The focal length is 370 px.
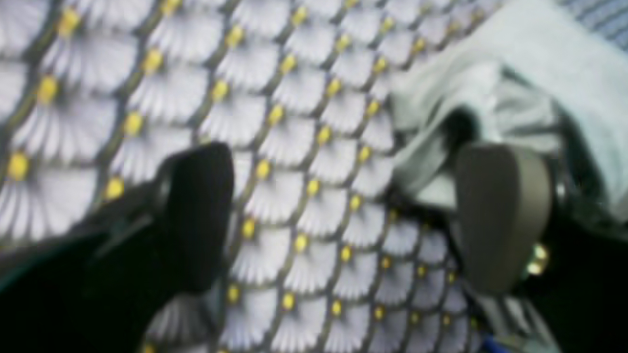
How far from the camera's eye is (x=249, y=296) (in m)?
0.159

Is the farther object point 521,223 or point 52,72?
point 52,72

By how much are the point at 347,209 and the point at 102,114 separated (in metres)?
0.113

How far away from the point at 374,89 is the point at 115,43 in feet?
0.408

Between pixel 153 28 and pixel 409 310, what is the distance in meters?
0.187

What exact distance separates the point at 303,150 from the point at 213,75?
5.1cm

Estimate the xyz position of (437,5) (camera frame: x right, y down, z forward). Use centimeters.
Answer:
(8.3, -11.4, 24.3)

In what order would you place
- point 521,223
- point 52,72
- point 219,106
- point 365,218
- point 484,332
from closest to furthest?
point 521,223
point 52,72
point 219,106
point 365,218
point 484,332

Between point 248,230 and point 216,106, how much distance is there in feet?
0.178

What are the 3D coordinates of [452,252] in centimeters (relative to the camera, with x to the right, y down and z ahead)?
(8.9, 4.9, 22.8)

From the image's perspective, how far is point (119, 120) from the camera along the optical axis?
143mm

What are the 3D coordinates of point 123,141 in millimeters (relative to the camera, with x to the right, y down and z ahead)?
(-69, -13, 143)

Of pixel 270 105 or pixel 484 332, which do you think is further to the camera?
pixel 484 332

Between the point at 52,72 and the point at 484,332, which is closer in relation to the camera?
the point at 52,72

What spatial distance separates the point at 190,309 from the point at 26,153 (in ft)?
0.252

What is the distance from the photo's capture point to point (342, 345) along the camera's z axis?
0.181 meters

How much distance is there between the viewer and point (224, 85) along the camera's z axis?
0.163 m

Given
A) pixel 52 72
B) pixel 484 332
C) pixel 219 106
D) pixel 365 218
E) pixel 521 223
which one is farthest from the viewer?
pixel 484 332

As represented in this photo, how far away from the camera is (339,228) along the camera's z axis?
0.612ft

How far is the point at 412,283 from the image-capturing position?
0.208 metres

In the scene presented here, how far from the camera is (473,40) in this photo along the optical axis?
0.236 metres

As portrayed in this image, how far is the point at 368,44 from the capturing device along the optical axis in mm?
209

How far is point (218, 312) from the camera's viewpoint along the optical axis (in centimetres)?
15.2
